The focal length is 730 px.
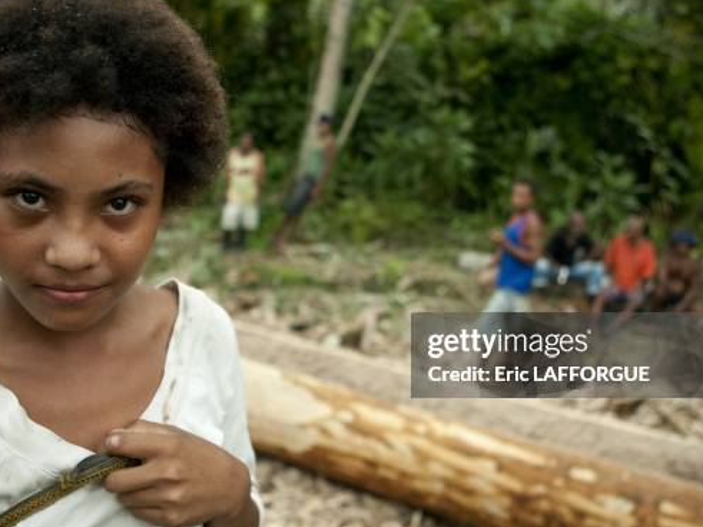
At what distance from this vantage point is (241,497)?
123 cm

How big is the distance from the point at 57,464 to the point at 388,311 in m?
4.37

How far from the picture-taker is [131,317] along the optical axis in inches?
49.0

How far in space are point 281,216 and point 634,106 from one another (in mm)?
4144

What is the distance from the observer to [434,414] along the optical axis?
276 centimetres

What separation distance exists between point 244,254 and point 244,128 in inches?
118

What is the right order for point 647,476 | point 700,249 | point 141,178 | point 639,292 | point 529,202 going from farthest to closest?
point 700,249 > point 639,292 > point 529,202 > point 647,476 > point 141,178

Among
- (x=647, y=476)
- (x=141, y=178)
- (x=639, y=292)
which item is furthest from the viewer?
(x=639, y=292)

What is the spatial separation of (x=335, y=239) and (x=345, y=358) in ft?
14.0

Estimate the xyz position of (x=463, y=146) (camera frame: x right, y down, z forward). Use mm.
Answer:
(1209, -1266, 7933)

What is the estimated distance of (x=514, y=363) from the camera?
3223 millimetres

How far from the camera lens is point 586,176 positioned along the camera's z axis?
26.8 ft

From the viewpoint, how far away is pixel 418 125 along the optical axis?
8.54m

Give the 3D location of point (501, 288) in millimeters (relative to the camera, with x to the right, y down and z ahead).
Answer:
(887, 147, 4345)

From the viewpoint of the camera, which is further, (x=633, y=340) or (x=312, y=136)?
(x=312, y=136)

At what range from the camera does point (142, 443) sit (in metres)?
1.09

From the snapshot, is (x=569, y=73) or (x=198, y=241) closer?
(x=198, y=241)

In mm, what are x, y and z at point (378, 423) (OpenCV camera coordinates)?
(101, 597, 2746)

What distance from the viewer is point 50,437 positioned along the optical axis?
107cm

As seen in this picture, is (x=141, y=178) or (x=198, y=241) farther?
(x=198, y=241)

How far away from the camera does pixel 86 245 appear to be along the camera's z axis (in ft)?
3.23

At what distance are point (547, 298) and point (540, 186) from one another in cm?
254

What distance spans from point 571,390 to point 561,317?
694 mm
